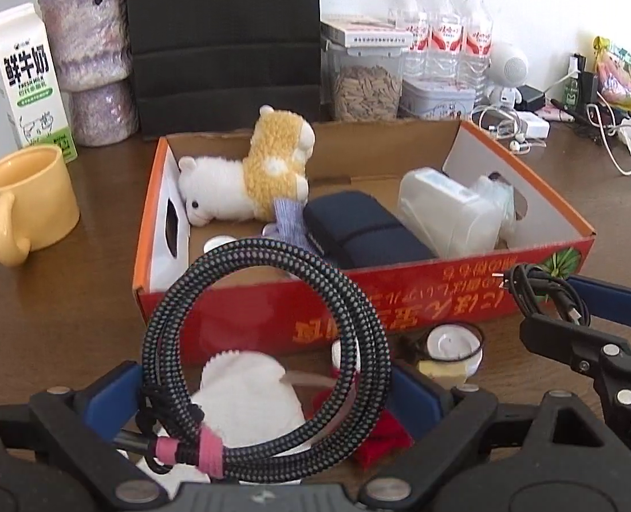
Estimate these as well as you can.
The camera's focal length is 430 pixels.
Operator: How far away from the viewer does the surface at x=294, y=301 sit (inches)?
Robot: 9.6 inches, roughly.
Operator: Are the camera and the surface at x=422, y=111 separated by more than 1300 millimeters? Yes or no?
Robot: No.
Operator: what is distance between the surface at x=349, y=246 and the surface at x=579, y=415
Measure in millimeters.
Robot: My estimate is 247 millimeters.
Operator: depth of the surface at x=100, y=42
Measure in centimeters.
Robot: Somewhere near 45.7 centimeters.
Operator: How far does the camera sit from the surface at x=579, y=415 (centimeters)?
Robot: I'd estimate 7.8 centimeters.
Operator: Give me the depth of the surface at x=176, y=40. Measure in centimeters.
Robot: Somewhere near 49.2 centimeters.
